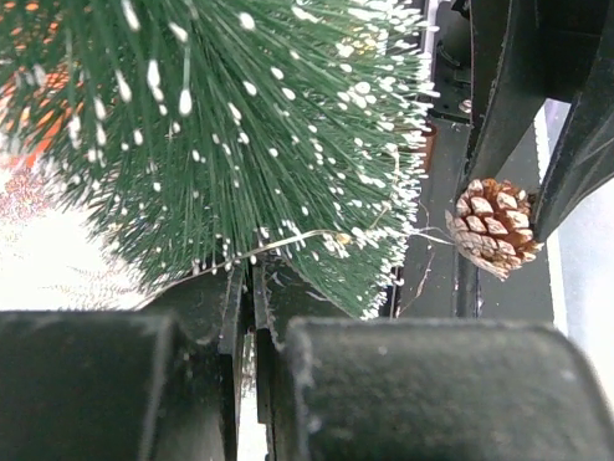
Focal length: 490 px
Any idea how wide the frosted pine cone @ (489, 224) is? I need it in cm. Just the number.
4.1
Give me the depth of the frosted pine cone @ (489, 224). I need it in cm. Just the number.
20.9
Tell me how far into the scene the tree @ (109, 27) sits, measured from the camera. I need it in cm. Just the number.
8.5
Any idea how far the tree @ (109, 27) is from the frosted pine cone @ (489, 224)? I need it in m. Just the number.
0.184
